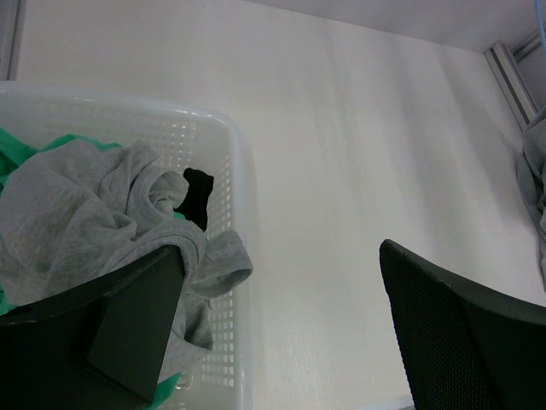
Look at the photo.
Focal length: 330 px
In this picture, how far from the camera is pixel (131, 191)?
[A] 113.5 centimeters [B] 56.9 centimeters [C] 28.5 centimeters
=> [C]
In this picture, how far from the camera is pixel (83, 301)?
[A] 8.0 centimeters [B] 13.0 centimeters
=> [A]
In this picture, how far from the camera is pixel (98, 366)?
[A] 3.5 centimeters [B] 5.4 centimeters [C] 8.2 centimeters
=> [C]
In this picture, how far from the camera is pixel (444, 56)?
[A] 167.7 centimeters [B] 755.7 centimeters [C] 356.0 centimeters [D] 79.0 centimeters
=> [D]
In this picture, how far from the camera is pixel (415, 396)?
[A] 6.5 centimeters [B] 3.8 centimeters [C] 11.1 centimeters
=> [C]
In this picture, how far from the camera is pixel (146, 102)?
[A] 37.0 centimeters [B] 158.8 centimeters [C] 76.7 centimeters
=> [A]
